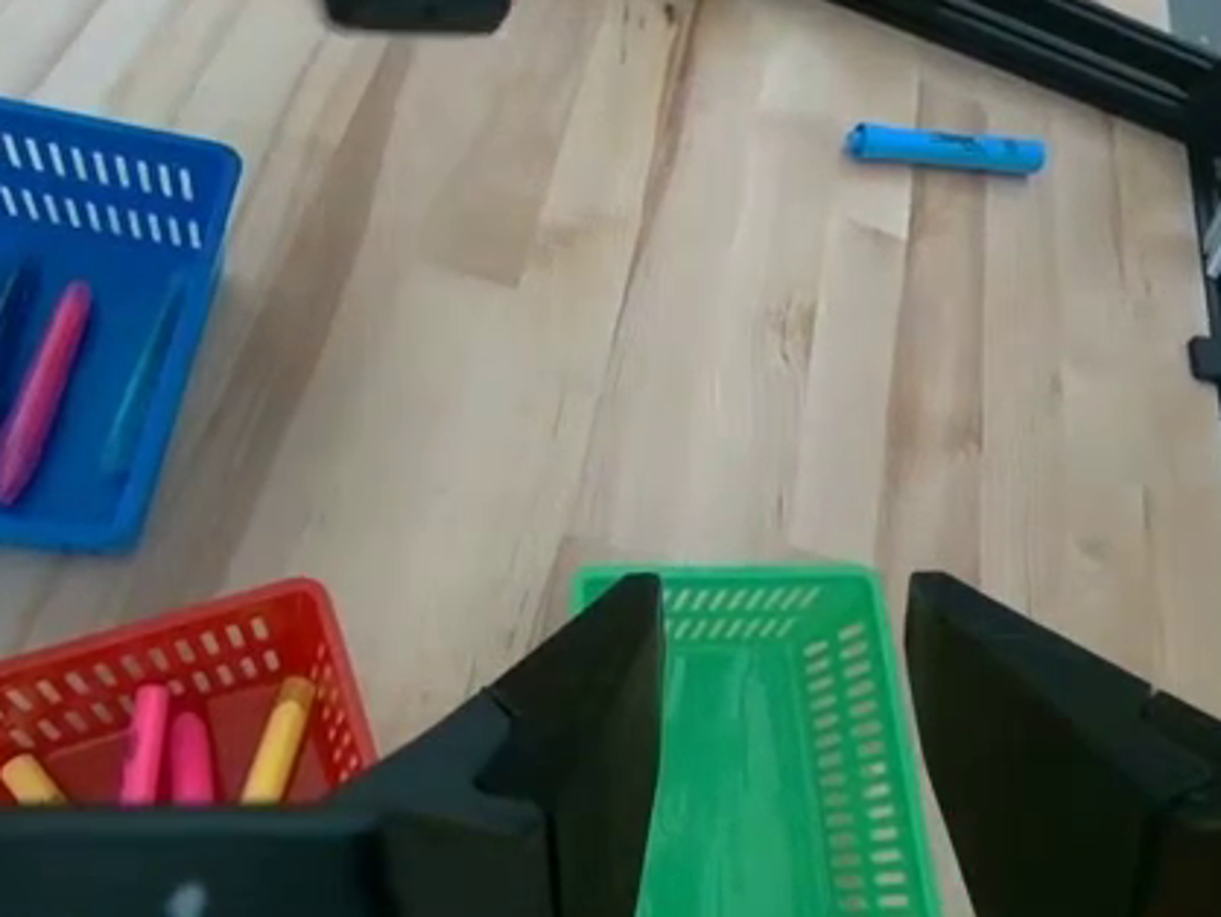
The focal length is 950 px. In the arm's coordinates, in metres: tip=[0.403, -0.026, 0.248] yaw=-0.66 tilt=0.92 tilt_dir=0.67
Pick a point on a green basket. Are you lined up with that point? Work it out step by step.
Green basket: at (772, 757)
Where the gripper would land if lowered vertically: (516, 877)
Offset right in the image ≈ 0.092 m
Offset up in the image ≈ 0.045 m
Image right, in the arm's axes = (cos(yaw), sin(yaw)) = (cos(-0.66), sin(-0.66)) = (0.790, -0.613)
Image up, in the arm's axes = (-sin(yaw), cos(yaw)) = (0.613, 0.790)
Move = offset right × image right + offset up × image up = 0.092 × (0.790, -0.613) + 0.045 × (0.613, 0.790) = (0.100, -0.021) m
Goal = tip + move = (0.403, -0.026) + (0.100, -0.021) = (0.503, -0.047) m
Distance to move = √(0.100² + (-0.021)²) = 0.102 m
Lined up (within 0.02 m)? 0.102 ≥ 0.02, so no
